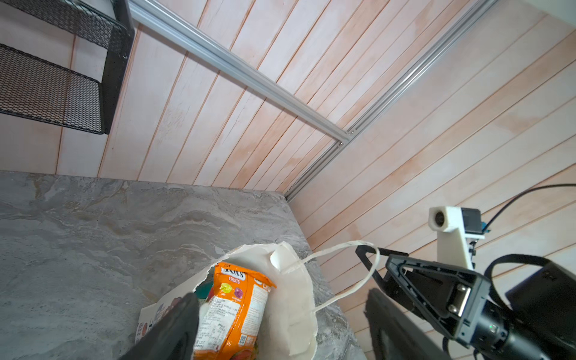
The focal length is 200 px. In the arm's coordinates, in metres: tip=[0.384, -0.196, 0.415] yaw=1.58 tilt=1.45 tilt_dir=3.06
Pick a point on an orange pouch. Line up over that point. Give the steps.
Orange pouch: at (229, 328)
Going straight down, the gripper lands: below the image
Gap right in the image ≈ 0.066 m
Gap up in the image ≈ 0.068 m
Image right, in the arm's axes = (cos(yaw), sin(yaw)) = (cos(1.58), sin(1.58)) = (-0.009, 1.000)
Image up, in the arm's axes = (-sin(yaw), cos(yaw)) = (-1.000, -0.009)
Move = gap right * image right + gap up * image up = 0.066 * (-0.009, 1.000) + 0.068 * (-1.000, -0.009) = (-0.069, 0.065) m
Goal = tip + move = (0.384, -0.196) + (-0.069, 0.065) = (0.315, -0.131) m
Length of the move = sqrt((-0.069)^2 + 0.065^2) = 0.095 m
Lined up before moving (within 0.02 m)? 0.095 >= 0.02, so no
